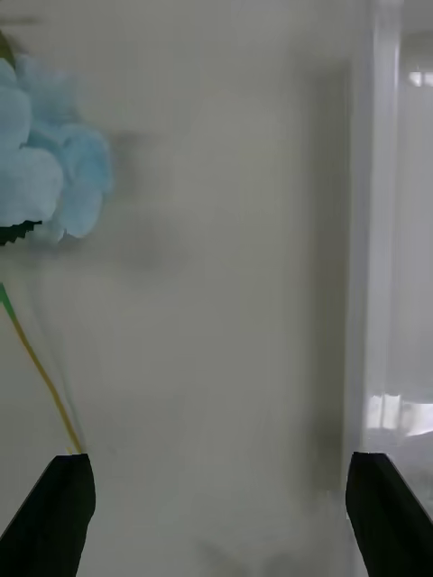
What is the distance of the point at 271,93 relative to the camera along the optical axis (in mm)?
197

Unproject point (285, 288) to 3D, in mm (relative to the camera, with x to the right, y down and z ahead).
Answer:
(46, -1, 223)

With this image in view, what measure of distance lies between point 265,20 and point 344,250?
13.4 centimetres

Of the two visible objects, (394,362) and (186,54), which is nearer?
(186,54)

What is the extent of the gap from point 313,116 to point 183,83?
7.6cm

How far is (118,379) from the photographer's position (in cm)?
24.5

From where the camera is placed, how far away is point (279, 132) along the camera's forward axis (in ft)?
0.661

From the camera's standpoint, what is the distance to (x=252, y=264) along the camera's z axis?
0.723ft

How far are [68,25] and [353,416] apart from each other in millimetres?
297

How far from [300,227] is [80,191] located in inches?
5.03

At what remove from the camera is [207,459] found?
256mm

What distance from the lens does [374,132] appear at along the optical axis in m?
0.197

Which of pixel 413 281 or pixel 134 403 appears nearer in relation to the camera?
pixel 413 281

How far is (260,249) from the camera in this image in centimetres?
21.8

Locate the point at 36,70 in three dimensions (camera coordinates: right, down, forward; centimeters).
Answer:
(-10.1, -12.6, 20.1)

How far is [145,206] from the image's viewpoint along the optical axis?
0.216m

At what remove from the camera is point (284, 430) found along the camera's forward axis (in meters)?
0.247

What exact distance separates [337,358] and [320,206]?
9.8 centimetres

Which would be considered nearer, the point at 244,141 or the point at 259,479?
the point at 244,141

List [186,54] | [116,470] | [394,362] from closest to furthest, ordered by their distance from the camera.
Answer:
1. [186,54]
2. [394,362]
3. [116,470]

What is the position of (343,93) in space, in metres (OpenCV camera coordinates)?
(0.073, -0.109, 0.195)

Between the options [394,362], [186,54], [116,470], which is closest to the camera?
[186,54]

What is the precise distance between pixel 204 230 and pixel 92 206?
0.066 metres
